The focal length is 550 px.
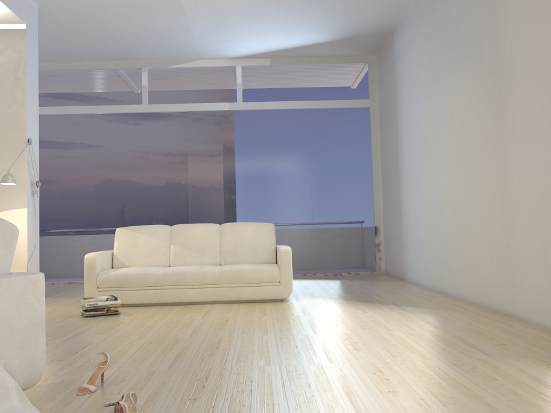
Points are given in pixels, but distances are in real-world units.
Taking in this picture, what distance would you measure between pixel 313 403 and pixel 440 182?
424 cm

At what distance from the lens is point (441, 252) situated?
6.14m

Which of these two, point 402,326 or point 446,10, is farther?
point 446,10

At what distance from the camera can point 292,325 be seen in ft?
14.3

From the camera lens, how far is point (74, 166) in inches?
520

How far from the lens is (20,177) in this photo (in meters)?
6.33

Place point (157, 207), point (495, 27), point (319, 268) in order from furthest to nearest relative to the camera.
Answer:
point (157, 207) → point (319, 268) → point (495, 27)

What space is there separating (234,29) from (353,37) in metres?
1.79

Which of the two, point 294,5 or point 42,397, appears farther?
point 294,5

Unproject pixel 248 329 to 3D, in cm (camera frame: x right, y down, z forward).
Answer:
(-20, 94, 422)

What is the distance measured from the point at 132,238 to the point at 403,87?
4079 millimetres

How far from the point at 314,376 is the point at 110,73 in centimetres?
785

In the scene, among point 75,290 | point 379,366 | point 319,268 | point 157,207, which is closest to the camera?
point 379,366

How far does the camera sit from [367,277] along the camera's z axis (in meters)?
8.40

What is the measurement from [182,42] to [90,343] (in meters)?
5.52

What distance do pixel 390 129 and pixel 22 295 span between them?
6708 millimetres

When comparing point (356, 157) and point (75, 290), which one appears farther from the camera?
point (356, 157)

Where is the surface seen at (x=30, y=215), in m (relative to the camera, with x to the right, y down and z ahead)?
(-2.84, 0.11, 6.42)

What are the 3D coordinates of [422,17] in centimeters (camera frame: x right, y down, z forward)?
(175, -225, 658)

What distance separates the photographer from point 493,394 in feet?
7.97

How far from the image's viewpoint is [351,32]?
8010 mm

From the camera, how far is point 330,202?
9.04m

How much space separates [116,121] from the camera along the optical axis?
45.8ft
